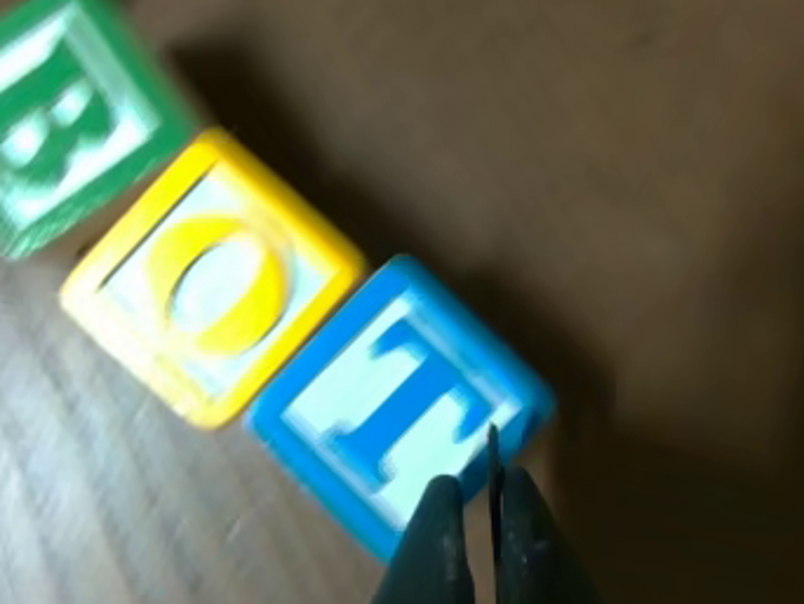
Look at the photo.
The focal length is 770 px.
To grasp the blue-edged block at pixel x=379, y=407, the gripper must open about 31 mm.
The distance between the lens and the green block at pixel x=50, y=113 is 104 mm.
